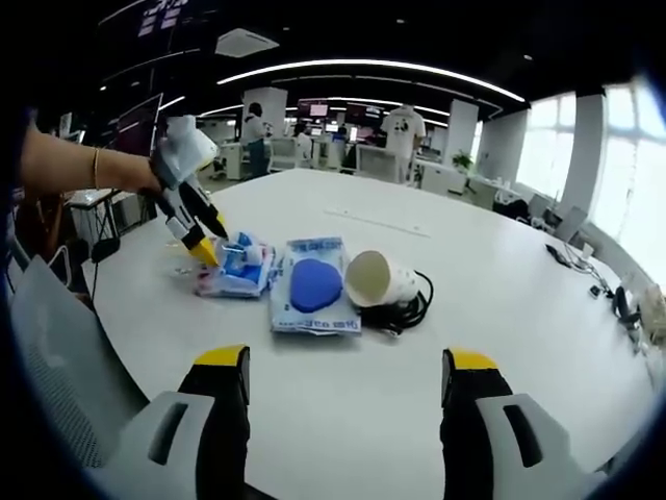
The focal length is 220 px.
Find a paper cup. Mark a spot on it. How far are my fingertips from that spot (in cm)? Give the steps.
Where the fingertips would meet: at (361, 343), depth ≈ 12.8 cm
Paper cup: at (376, 281), depth ≈ 25.2 cm
Forward = object depth - fingertip depth = 25.2 - 12.8 = 12.4 cm
Right of the fingertips ≈ 2.7 cm
Down from the fingertips ≈ -2.3 cm
Total distance = √(forward² + right² + down²) = √(12.4² + 2.7² + (-2.3)²) = 12.9 cm
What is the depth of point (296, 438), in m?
0.14
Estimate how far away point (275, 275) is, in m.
0.33
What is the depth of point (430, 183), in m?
2.86
